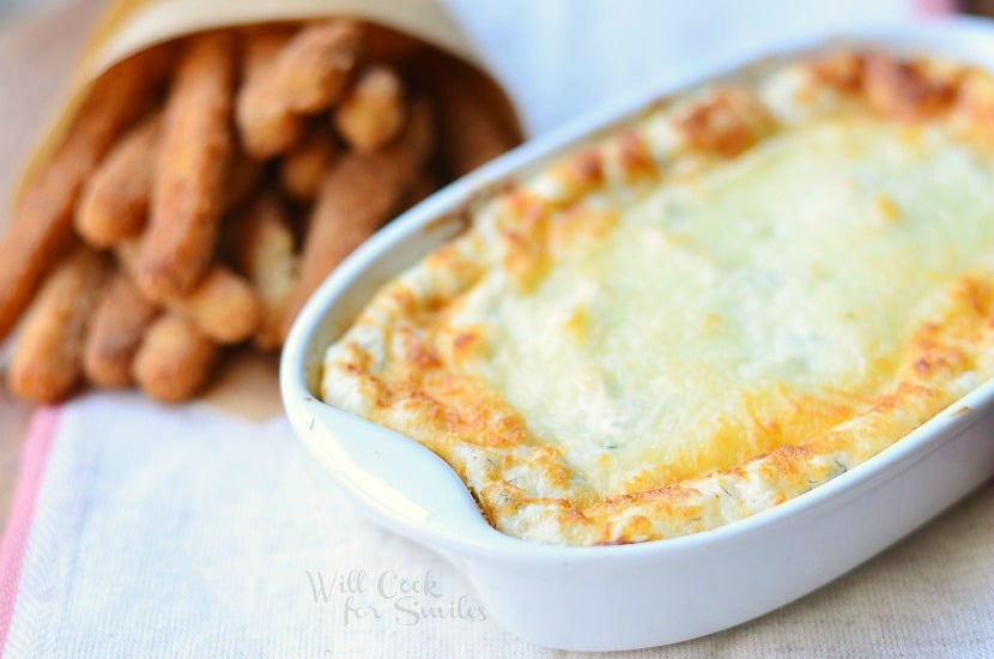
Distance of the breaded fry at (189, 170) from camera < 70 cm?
yes
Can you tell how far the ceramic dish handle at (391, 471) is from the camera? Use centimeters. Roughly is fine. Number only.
39
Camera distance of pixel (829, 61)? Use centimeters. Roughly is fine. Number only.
53
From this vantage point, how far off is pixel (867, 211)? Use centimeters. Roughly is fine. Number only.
47
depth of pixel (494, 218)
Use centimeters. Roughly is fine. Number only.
47
